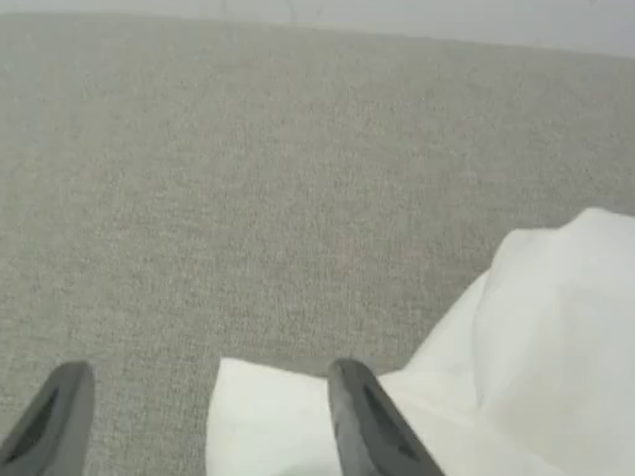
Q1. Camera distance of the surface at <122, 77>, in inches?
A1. 13.4 in

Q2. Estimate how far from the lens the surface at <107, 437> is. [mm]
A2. 180 mm

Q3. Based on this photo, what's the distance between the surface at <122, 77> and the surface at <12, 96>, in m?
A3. 0.060 m

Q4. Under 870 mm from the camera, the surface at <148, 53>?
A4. yes

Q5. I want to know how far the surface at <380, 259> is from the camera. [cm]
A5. 24.3 cm

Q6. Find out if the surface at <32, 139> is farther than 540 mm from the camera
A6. no

